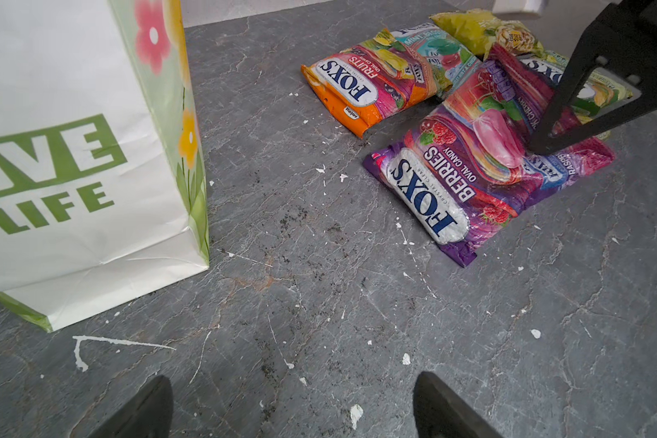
**Along the gripper's forward direction, how far do the fingertips have left to the bag at pixel column 52, row 178?**
Around 5.5 centimetres to go.

**Distance from the jaw tips to the orange-red packet along the approach axis?**
Approx. 31.5 centimetres.

**What's the gripper-frame vertical offset between the gripper's line and the orange-red packet?**
About 9.8 centimetres up.

**How much do the fingers need to go left or right to get in line with the bag at pixel column 52, row 178?**
My estimate is 10.1 centimetres left.

**Could you work out how far sideways the hand needs to shift to line up with the orange-red packet?**
10.6 centimetres right.

